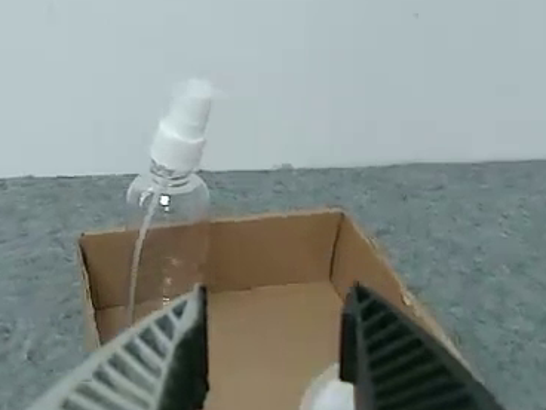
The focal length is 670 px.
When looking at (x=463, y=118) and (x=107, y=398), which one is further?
(x=463, y=118)

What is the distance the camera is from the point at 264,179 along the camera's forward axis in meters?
0.561

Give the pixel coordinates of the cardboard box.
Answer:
(254, 346)

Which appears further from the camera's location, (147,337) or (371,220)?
(371,220)

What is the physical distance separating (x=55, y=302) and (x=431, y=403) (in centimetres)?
33.9

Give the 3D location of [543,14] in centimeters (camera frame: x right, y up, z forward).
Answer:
(23.2, 16.3, 57.0)

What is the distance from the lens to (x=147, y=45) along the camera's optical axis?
0.499 meters

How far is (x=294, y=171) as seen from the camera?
57.6 centimetres

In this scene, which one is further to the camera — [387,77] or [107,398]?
[387,77]

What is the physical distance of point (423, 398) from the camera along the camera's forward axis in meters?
0.093

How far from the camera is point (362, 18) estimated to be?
53.2 cm

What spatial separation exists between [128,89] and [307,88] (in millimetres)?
146

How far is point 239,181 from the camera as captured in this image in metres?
0.555

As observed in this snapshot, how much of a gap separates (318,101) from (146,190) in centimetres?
24.9

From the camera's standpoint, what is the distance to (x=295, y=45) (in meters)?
0.530

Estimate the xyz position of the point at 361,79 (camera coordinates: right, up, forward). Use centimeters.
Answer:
(7.5, 10.6, 56.3)

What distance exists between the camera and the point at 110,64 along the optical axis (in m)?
0.501

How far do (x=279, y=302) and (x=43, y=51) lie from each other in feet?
0.816
